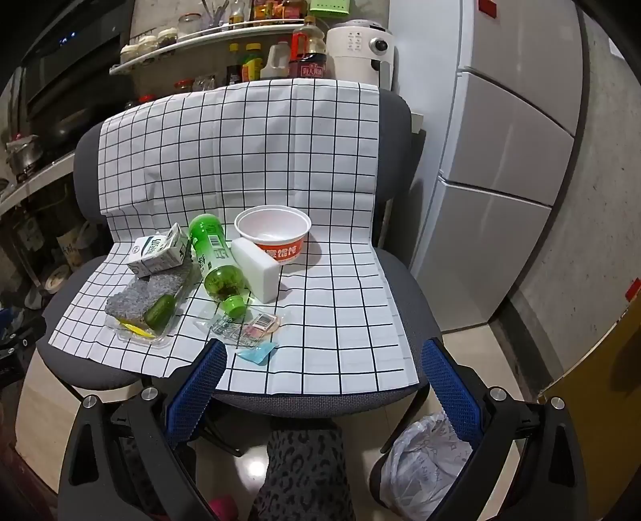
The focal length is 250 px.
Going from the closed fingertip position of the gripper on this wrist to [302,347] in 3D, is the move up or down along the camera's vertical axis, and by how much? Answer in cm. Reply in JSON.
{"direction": "down", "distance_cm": 6.7}

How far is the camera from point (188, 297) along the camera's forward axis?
1.217 feet

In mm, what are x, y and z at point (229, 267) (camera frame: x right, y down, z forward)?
(-141, -7, 357)

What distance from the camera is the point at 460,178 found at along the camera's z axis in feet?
1.535

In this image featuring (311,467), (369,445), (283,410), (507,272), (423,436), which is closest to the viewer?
(283,410)

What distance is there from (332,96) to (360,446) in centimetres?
90.7

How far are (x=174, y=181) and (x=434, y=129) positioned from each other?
0.618m

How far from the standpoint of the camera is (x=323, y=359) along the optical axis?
31.6 cm

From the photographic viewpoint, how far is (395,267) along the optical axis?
1.565 feet

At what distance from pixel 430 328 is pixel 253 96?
550 mm

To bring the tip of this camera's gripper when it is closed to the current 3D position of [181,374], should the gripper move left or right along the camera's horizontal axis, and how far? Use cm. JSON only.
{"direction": "left", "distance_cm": 5.5}

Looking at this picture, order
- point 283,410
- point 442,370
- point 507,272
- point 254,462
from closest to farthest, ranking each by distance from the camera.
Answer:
1. point 442,370
2. point 283,410
3. point 254,462
4. point 507,272

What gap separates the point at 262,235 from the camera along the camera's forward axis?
1.681 feet

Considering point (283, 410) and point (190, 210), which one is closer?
point (283, 410)

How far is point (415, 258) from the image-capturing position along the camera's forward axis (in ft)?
2.176

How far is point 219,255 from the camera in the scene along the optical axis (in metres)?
0.368

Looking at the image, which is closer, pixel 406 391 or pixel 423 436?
pixel 406 391

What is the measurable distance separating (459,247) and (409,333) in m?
0.388

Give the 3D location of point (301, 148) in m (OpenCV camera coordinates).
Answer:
(-0.043, -0.250, 0.454)

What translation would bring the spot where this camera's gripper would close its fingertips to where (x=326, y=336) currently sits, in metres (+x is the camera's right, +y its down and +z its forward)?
(0.004, 0.055, 0.216)

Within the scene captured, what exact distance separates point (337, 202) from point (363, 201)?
0.056 m

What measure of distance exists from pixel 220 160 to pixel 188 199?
0.116m

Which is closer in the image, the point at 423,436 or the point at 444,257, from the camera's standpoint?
the point at 423,436

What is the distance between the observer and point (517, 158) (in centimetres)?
42.5

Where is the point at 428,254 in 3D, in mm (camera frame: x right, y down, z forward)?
(280, -47, 610)

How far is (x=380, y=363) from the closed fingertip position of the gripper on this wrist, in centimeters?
21.6

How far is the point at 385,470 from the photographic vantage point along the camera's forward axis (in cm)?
37.6
